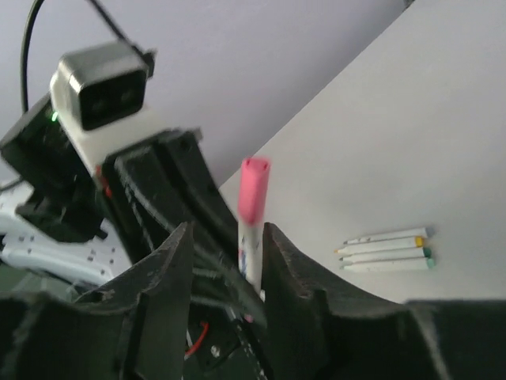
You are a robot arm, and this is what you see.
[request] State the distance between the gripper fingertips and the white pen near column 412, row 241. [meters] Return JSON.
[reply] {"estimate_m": 0.342}
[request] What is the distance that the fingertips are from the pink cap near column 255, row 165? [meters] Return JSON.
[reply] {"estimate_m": 0.031}
